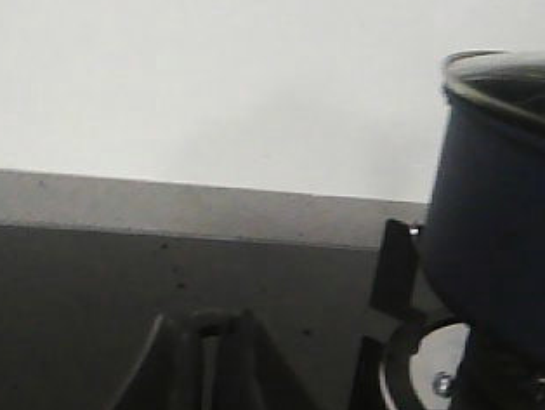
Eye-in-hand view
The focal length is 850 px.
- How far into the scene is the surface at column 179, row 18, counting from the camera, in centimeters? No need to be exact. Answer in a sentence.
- In camera coordinates, the surface at column 179, row 18 has a depth of 55 cm.
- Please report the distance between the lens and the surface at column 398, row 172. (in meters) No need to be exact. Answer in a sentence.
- The z-distance from the camera to the surface at column 398, row 172 is 0.63 m.
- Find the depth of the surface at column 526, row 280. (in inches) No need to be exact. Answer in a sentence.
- The range from the camera to the surface at column 526, row 280 is 12 in.
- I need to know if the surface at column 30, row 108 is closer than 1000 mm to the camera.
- Yes.
